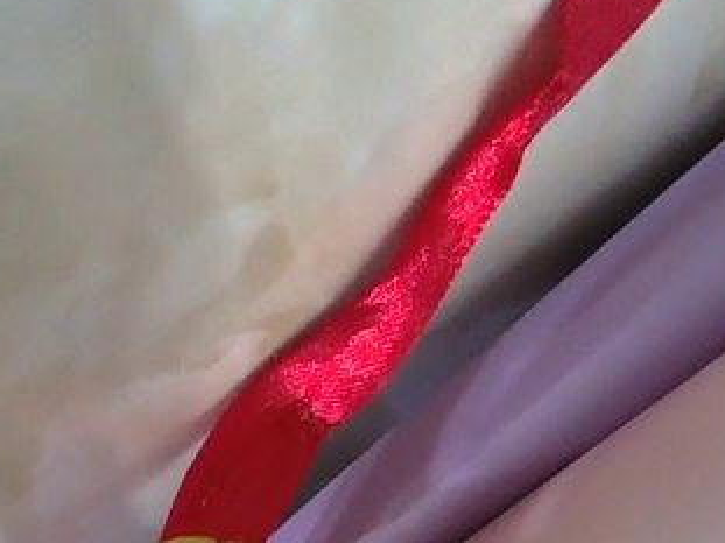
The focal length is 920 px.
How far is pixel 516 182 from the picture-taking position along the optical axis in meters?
0.122

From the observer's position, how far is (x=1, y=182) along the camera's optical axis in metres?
0.065

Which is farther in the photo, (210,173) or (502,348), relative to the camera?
(502,348)

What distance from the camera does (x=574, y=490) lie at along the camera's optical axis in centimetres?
13.1

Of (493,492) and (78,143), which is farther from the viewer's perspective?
(493,492)

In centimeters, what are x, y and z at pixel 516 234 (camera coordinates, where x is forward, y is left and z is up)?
(13.3, -2.1, 0.5)

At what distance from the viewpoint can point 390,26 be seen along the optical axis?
8.3cm

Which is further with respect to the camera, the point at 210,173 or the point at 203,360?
the point at 203,360

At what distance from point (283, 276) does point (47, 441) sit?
3.1 centimetres

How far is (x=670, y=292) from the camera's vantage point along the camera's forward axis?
12.7 cm

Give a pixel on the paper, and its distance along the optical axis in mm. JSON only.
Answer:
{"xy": [691, 248], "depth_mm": 129}

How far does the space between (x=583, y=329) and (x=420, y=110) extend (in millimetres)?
47

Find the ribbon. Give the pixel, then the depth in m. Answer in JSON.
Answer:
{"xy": [458, 210], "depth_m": 0.111}

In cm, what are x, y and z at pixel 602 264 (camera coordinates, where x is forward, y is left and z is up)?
(13.5, -3.3, 0.1)

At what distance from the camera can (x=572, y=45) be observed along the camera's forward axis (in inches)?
4.06

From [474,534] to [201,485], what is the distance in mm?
45

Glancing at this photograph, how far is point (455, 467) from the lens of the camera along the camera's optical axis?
0.130m

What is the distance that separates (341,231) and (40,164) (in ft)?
0.139

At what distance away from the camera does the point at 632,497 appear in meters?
0.125
